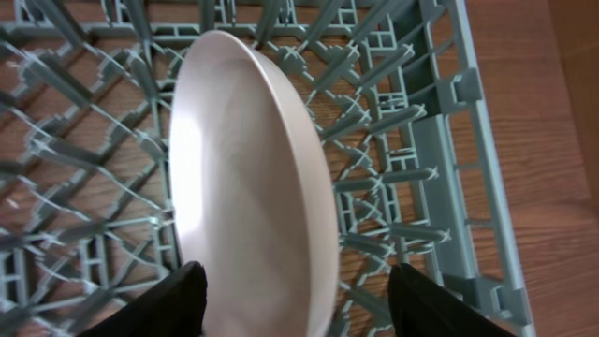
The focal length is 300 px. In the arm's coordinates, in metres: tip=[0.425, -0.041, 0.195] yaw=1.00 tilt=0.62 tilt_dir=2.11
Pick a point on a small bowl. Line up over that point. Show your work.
Small bowl: at (255, 202)
Going straight down, the gripper lands at: (252, 243)
Offset right in the picture ≈ 0.000 m
Offset up in the picture ≈ 0.024 m
Picture right, in the arm's axes = (cos(yaw), sin(yaw)) = (cos(1.00), sin(1.00)) = (0.540, 0.841)
Picture up, in the arm's axes = (-sin(yaw), cos(yaw)) = (-0.841, 0.540)
Move = offset right × picture right + offset up × picture up = 0.000 × (0.540, 0.841) + 0.024 × (-0.841, 0.540) = (-0.020, 0.013) m
Goal = tip + move = (0.425, -0.041) + (-0.020, 0.013) = (0.405, -0.028) m
Distance to move = √((-0.020)² + 0.013²) = 0.024 m
Lined up before moving (within 0.02 m)? 0.024 ≥ 0.02, so no
